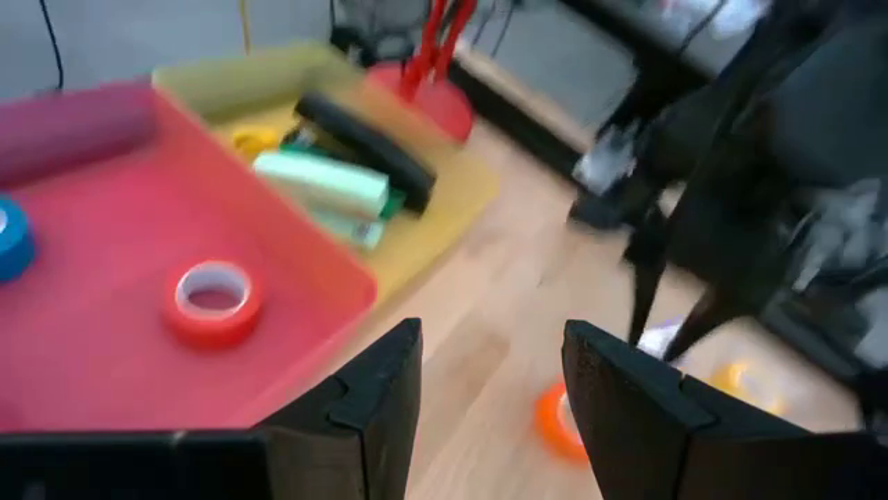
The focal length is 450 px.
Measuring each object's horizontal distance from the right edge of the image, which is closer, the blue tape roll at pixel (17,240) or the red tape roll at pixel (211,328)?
The red tape roll
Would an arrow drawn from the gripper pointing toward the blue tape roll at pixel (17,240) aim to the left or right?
Left
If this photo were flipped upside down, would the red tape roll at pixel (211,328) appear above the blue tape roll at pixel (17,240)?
Yes
